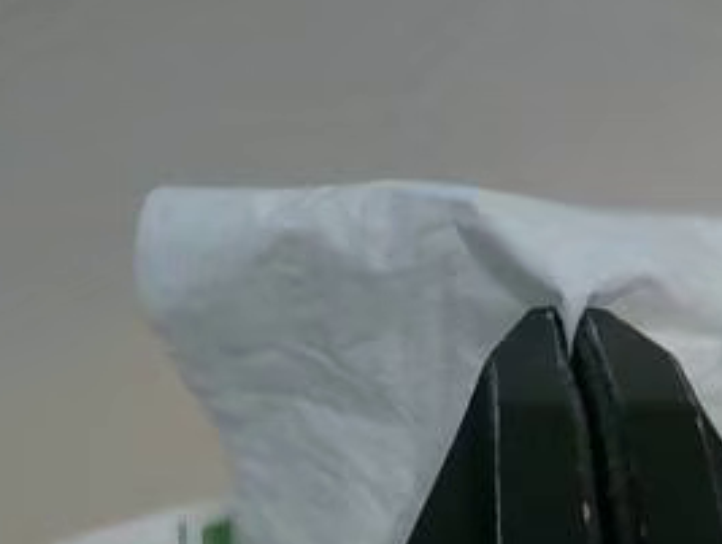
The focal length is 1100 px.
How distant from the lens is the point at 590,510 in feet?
0.251

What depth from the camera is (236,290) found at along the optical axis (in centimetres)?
13.7

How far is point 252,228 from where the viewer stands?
0.135 metres

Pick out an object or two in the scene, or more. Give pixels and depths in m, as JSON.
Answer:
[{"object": "crumpled white tissue", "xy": [401, 350], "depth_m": 0.130}]

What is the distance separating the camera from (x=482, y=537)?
0.077m

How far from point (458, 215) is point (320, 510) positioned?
45mm

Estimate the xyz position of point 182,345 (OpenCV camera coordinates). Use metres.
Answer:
(-0.022, 0.009, 0.144)

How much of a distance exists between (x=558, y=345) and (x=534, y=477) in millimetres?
23

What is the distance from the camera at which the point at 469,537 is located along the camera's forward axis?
0.078 m

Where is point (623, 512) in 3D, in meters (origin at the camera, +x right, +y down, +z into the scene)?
(0.018, 0.017, 0.076)

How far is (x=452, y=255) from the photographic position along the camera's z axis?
12.3 centimetres

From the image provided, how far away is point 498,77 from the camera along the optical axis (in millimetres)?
519

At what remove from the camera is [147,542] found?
0.302m
